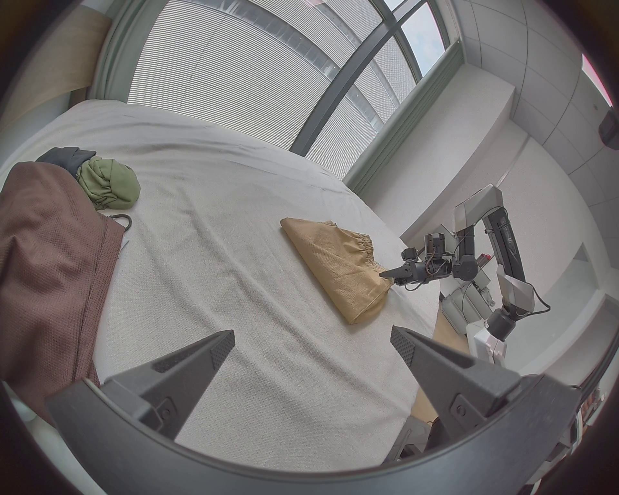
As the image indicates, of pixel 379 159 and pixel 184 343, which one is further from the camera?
pixel 379 159

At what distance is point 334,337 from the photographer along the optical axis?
24.1cm

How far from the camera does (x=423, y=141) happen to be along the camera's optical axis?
156.3cm

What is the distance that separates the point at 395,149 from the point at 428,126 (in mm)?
544

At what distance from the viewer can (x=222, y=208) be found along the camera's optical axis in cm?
30.5

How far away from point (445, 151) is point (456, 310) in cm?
198.5

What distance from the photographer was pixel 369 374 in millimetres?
217

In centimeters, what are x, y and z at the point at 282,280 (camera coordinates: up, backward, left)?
(-5.4, -27.0, 4.5)

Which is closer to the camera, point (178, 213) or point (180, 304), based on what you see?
point (180, 304)

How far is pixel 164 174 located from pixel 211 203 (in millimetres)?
137

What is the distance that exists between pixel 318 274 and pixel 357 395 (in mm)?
208

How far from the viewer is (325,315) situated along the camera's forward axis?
267 millimetres

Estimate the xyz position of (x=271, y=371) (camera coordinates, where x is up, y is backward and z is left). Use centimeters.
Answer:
(-13.9, -15.9, 4.3)

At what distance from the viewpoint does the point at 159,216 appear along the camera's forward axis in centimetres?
20.8

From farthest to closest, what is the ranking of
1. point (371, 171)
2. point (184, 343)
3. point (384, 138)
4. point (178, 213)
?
point (371, 171), point (384, 138), point (178, 213), point (184, 343)

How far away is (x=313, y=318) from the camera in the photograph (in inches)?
9.82

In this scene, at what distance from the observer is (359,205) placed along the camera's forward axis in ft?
3.514

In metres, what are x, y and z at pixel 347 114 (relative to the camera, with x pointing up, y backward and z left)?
(1.232, -1.268, -0.346)

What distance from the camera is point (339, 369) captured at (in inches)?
7.94

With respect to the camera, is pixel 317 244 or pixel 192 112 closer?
pixel 317 244

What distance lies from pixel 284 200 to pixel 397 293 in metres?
0.441

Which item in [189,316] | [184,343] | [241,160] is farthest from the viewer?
[241,160]

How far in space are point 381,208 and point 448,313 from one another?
1680 millimetres
